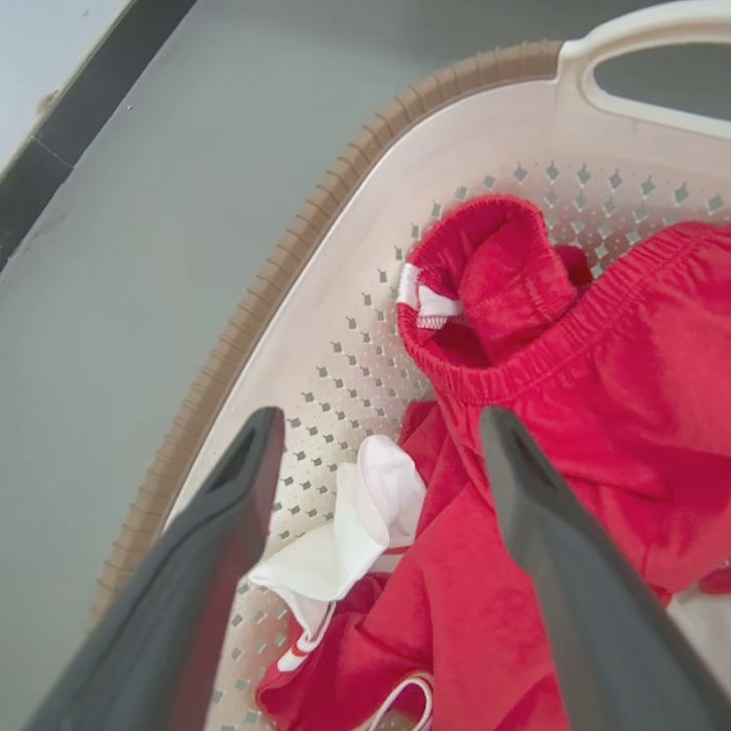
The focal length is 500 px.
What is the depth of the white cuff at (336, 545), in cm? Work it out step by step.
Actual span ≈ 8.7 cm
Edge pixels: (283, 599), (414, 468)
Apparent span = sqrt((414 - 283)^2 + (599 - 468)^2) = 185 px
Depth = focal length * actual span / apparent span = 500 * 8.7 / 185 = 23.5 cm
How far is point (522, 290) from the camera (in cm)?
22.3
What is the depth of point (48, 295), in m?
0.46
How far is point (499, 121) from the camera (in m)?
0.19
